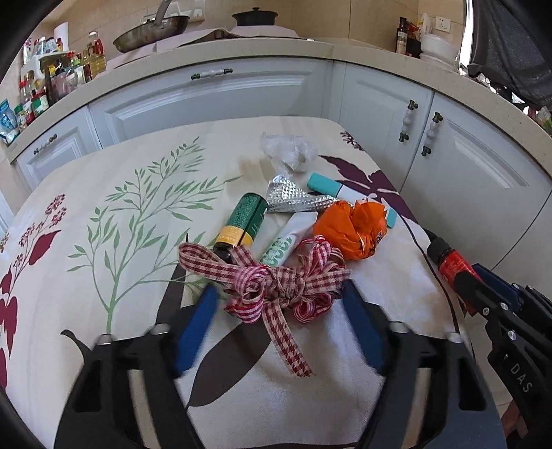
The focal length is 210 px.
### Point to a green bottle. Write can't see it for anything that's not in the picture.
(245, 217)

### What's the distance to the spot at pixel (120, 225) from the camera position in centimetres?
16.6 cm

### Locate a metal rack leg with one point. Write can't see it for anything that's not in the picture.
can't see it

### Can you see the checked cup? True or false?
false

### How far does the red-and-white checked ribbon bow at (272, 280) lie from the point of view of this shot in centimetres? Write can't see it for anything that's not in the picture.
10.8 cm

